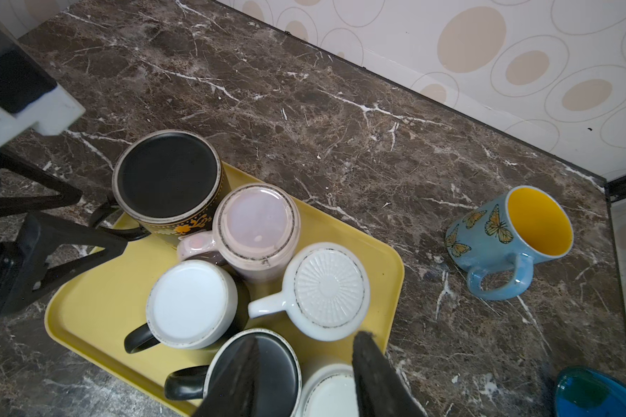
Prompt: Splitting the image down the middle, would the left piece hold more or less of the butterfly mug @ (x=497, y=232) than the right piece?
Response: less

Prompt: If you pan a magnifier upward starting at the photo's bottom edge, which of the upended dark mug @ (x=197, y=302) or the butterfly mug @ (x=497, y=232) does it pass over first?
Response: the upended dark mug

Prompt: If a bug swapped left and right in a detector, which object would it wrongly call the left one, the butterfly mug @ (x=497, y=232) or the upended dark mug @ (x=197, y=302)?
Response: the butterfly mug

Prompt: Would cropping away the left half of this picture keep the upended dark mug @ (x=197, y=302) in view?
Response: no

